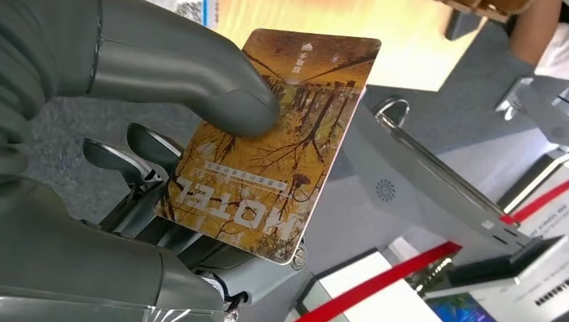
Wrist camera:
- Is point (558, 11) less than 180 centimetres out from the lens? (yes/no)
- yes
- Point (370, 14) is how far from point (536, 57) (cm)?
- 71.9 centimetres
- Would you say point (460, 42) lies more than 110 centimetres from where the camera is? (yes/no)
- no
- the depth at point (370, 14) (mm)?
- 384 millimetres
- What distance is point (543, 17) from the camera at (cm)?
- 81.7 centimetres
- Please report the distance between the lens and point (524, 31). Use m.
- 0.849 metres
